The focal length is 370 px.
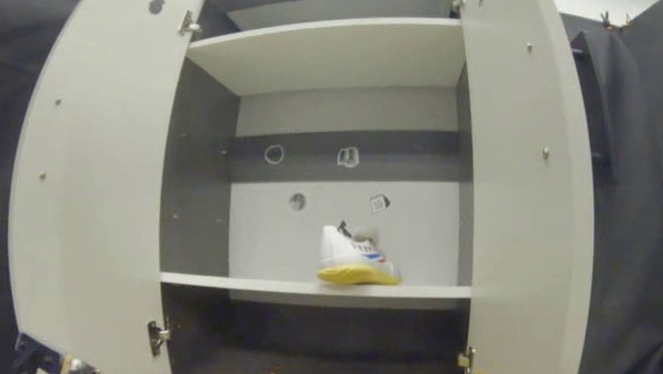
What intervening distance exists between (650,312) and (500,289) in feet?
2.602

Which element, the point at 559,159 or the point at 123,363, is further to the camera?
the point at 123,363

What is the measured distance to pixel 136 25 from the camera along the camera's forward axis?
44.5 cm

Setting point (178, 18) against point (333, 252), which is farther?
point (178, 18)

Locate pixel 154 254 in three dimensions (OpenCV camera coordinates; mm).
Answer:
(-282, 109, 506)

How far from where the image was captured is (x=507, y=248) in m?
0.270

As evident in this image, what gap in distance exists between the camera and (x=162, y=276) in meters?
0.504

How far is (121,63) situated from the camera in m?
0.430

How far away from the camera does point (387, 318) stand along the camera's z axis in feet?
2.120

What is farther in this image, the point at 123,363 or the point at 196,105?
the point at 196,105

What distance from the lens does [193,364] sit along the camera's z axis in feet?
1.783

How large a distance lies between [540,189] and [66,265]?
0.487 meters

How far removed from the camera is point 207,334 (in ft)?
2.004

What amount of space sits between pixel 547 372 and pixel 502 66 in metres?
0.285

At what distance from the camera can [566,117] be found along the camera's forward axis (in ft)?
0.541

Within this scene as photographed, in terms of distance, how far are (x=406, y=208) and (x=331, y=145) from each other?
0.223 m

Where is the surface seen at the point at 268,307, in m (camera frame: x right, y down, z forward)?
(-0.138, 0.283, 0.707)
